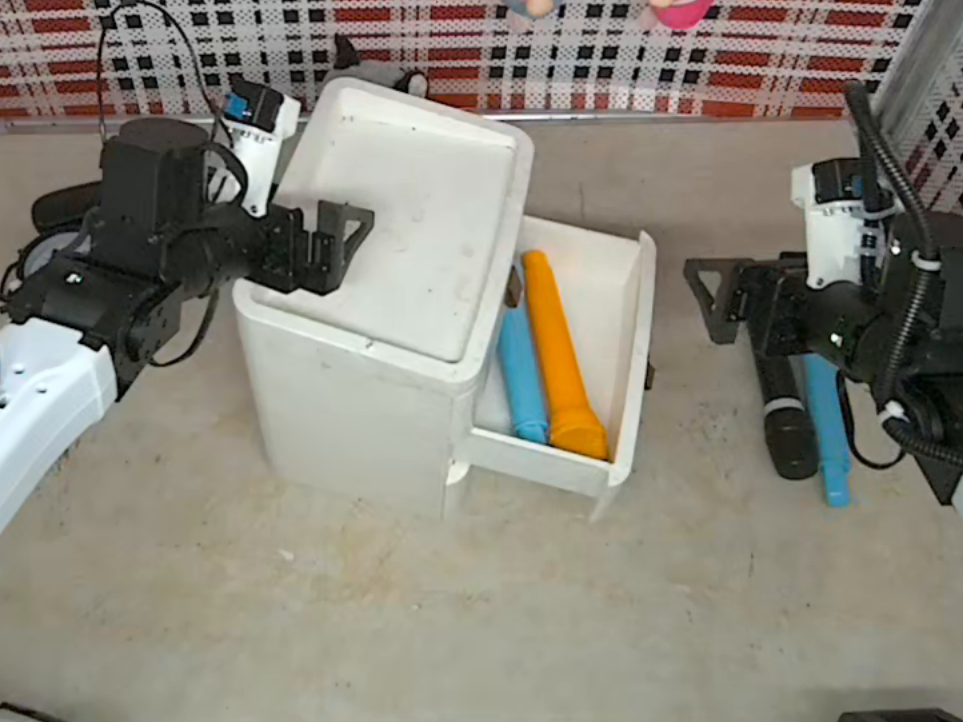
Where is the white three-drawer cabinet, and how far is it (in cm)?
(372, 386), 73.2 cm
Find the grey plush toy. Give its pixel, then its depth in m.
(348, 63), 1.000 m
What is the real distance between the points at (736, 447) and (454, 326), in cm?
38.0
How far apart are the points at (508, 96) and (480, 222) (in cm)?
49.2
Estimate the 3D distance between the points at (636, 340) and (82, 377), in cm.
51.2
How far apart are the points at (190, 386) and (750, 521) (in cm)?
55.6
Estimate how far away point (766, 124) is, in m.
1.265
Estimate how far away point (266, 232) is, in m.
0.705
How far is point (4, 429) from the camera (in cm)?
50.0
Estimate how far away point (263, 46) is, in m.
1.216
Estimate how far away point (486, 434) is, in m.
0.804
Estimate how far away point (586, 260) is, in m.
0.960
